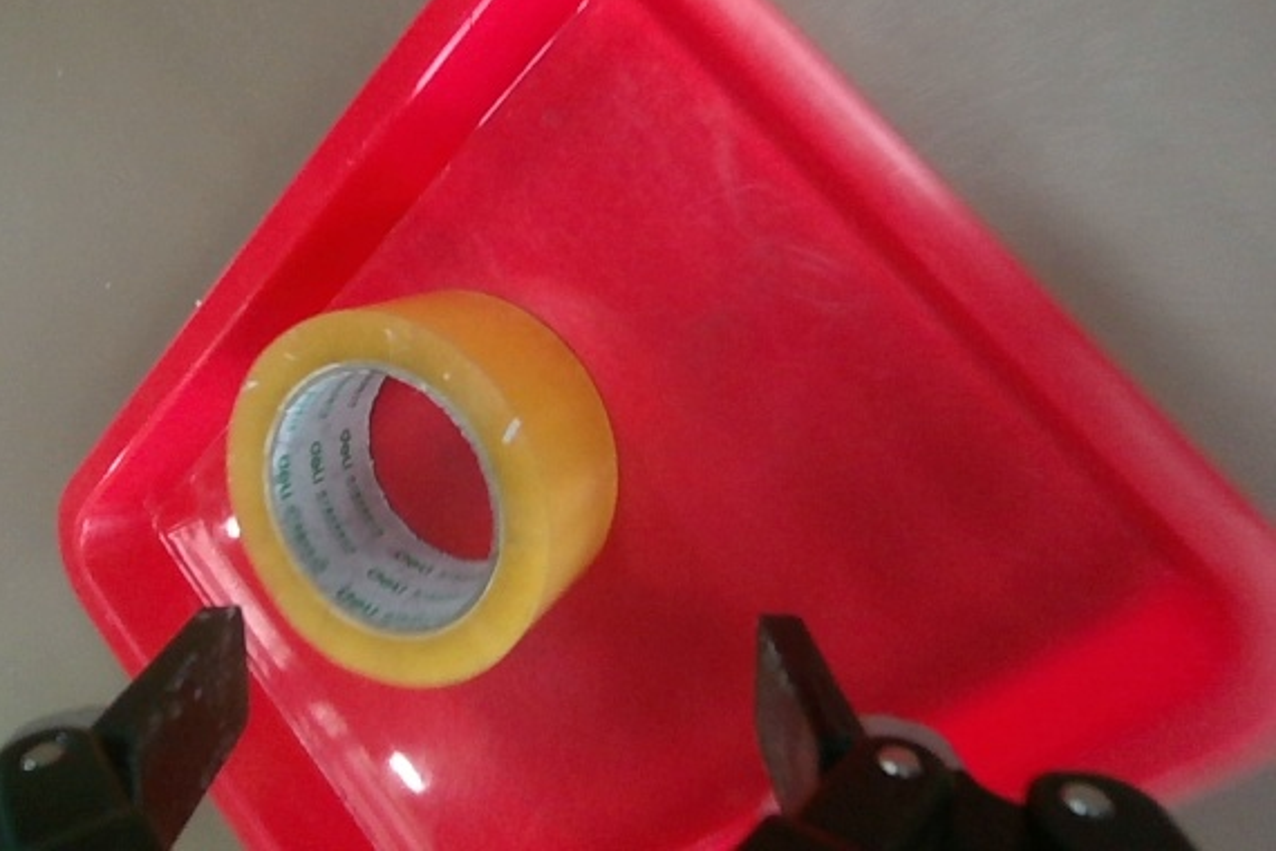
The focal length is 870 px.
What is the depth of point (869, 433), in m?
0.237
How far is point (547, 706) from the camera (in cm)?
29.5
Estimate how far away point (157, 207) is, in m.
0.332
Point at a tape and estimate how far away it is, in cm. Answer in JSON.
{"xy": [426, 482], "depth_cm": 30.1}
